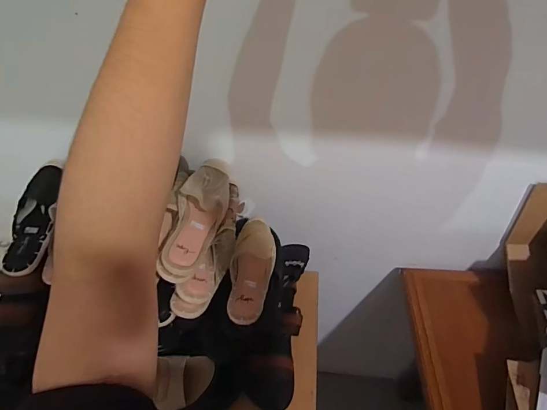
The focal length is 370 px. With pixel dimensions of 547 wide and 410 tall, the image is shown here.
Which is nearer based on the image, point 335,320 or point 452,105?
point 452,105

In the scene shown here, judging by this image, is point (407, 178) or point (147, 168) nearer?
point (147, 168)

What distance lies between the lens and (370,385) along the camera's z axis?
127.9cm

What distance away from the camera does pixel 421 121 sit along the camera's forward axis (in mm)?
663

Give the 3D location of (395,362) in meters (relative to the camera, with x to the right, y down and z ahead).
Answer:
(0.422, 0.546, 1.275)

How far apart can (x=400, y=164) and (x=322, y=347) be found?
0.812m

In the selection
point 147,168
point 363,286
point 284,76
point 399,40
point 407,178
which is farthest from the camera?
point 363,286

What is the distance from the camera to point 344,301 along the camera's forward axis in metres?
1.031

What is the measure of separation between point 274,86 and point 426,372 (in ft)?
2.073

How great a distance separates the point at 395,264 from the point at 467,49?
1.787 feet

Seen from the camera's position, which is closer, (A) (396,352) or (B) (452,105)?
(B) (452,105)

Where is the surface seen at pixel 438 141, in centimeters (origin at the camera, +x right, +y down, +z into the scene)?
(30.7, -11.9, 68.4)

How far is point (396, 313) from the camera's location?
1.296 meters

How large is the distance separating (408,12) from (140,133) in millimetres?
488

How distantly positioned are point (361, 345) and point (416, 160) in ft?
2.726

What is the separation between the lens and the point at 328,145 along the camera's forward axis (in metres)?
0.706

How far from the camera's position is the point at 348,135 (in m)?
0.691

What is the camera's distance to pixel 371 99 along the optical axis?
2.094 ft

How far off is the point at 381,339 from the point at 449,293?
0.497 m

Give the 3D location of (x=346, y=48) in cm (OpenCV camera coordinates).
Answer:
(11.6, -25.1, 59.0)

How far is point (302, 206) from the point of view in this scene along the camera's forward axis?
2.721ft

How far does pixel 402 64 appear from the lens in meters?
0.593

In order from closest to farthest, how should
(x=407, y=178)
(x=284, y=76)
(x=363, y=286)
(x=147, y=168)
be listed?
1. (x=147, y=168)
2. (x=284, y=76)
3. (x=407, y=178)
4. (x=363, y=286)
